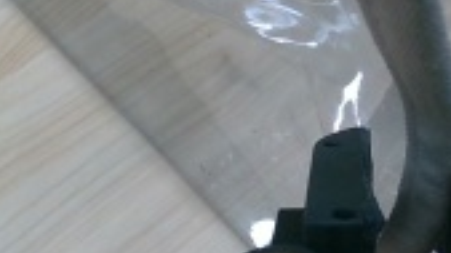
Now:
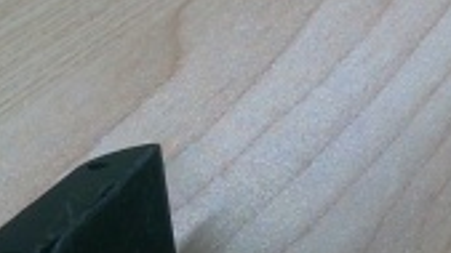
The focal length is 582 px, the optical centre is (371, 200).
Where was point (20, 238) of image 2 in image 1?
on the gripper
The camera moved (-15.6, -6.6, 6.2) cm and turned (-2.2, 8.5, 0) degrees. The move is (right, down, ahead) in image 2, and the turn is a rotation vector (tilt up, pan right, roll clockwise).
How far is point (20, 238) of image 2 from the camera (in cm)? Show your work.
Same point in image 1: it moves with the camera, so can't triangulate
Depth by eye: about 6.1 cm
